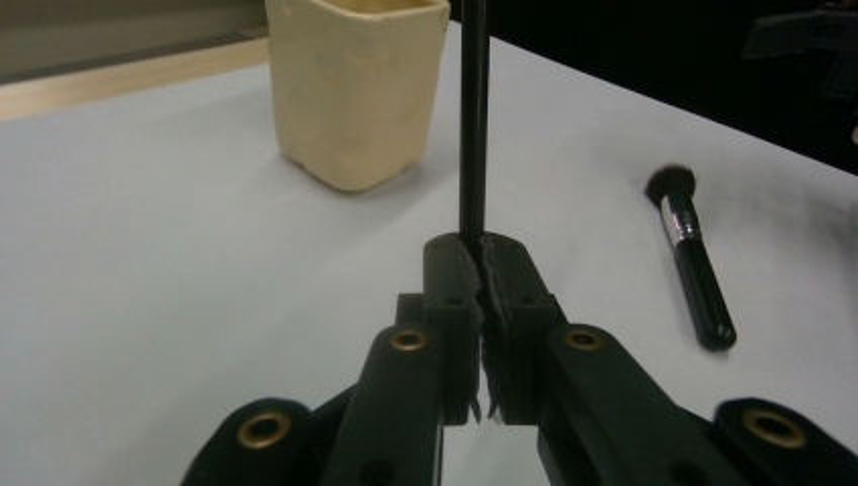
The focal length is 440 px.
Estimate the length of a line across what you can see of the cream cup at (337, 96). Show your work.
Actual span ≈ 9.6 cm
Endpoints: (274, 96), (434, 96)
Span in pixels = 434 - 274 = 160 px
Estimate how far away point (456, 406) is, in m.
0.077
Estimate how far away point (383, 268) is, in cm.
23.9
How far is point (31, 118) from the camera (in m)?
0.284
